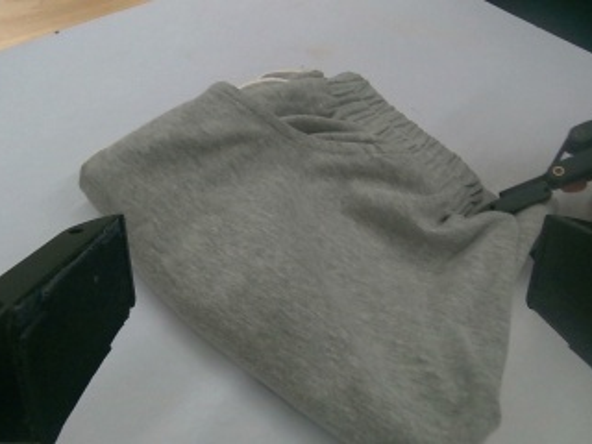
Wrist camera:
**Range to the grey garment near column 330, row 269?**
Close to 7.9 inches.

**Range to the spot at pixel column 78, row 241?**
Close to 2.9 inches.

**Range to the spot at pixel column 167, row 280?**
Close to 7.1 inches.

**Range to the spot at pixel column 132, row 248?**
Close to 7.2 inches.

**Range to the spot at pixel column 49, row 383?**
Close to 2.5 inches.

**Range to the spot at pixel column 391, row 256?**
Close to 8.4 inches.

